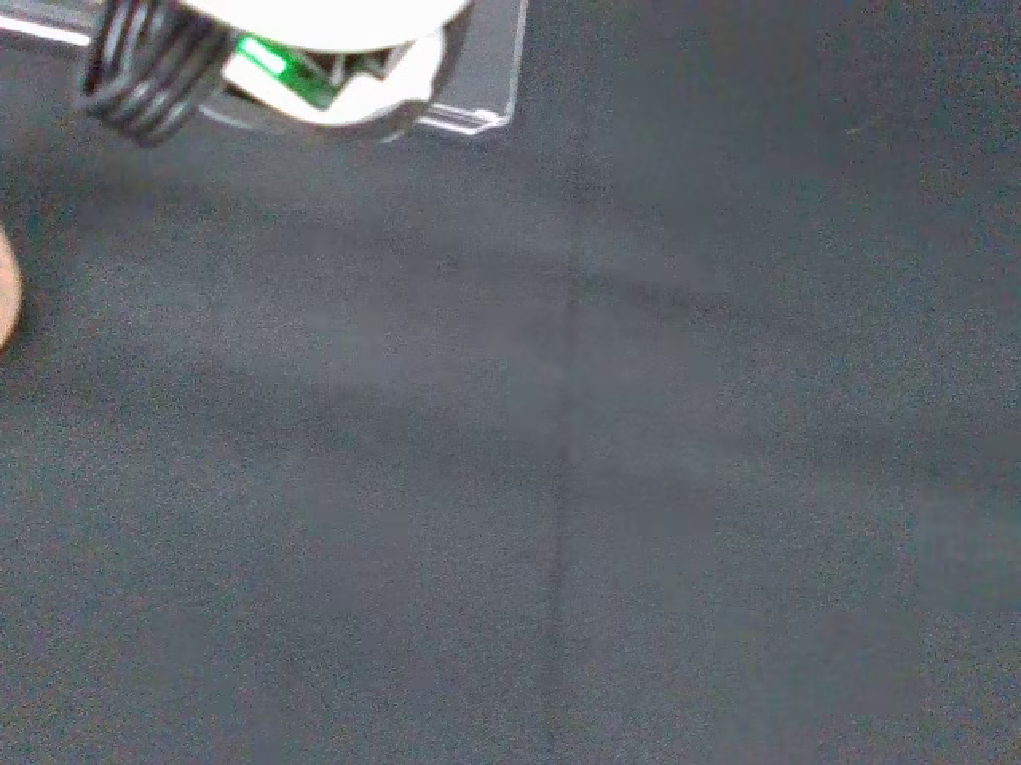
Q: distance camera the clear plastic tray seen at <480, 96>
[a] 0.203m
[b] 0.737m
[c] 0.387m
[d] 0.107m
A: c
